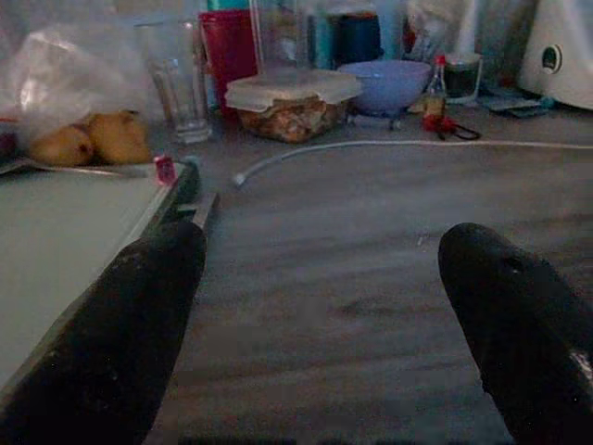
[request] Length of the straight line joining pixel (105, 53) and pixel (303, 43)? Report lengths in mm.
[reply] 229 mm.
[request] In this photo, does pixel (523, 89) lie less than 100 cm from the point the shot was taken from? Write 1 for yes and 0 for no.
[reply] 1
